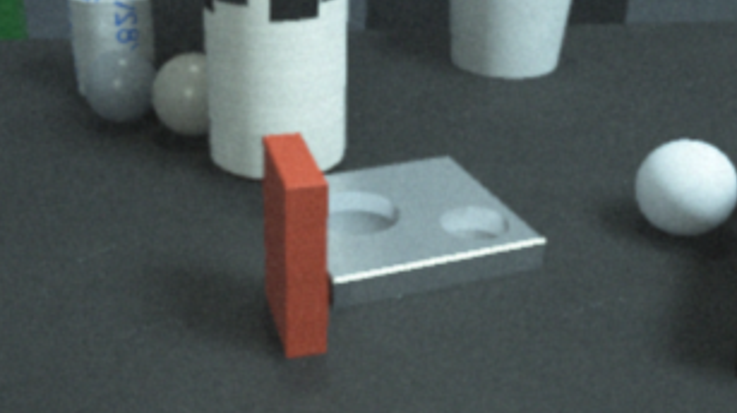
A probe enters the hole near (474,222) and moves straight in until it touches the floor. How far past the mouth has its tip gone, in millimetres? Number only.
11
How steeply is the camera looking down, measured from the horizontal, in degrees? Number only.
28
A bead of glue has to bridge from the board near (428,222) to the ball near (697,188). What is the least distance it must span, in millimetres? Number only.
52
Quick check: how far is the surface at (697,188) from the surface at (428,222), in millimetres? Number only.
107
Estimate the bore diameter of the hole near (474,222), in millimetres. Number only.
28
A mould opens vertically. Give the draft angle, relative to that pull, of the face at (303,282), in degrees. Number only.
0
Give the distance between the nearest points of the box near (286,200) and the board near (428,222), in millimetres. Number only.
7
